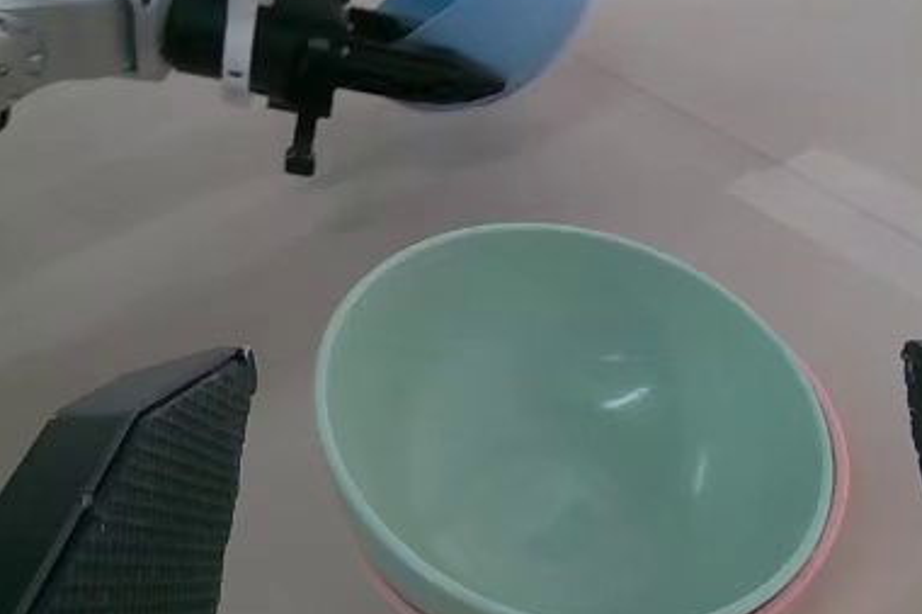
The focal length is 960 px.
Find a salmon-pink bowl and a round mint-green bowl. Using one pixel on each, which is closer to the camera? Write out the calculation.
Salmon-pink bowl: pixel (794, 588), depth ≈ 22.2 cm
Round mint-green bowl: pixel (566, 418), depth ≈ 29.0 cm
Depths: 22.2 < 29.0
Answer: salmon-pink bowl
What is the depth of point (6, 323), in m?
0.409
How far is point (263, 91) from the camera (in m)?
0.382
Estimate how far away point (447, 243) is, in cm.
27.7
